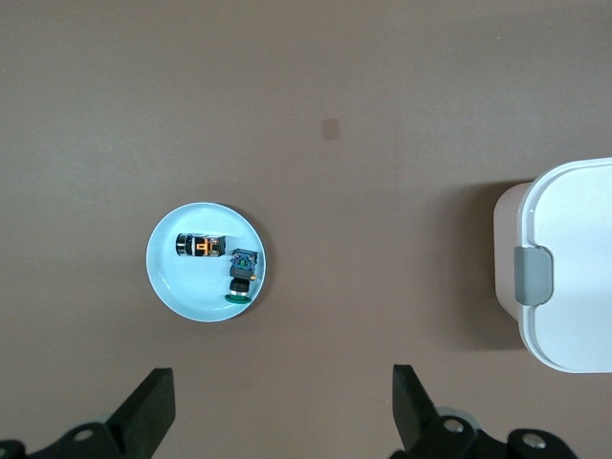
**What distance is the spot at pixel (508, 175) from the camera at?**
534 mm

**How far from the camera would you say the spot at pixel (117, 107) is?**
561 mm

**does the camera sit more than 200 mm from the spot at pixel (532, 385)
Return a boolean.**
true

**1000 mm — is the spot at pixel (195, 328) closer than that to the camera? Return a boolean.**
true

**Could you estimate how far the spot at pixel (175, 337) is from the camera?**
599 mm

**More than 200 mm between the camera and the spot at pixel (346, 124)? Return a boolean.**
true

**please estimate depth for the spot at pixel (316, 40)**
531 mm

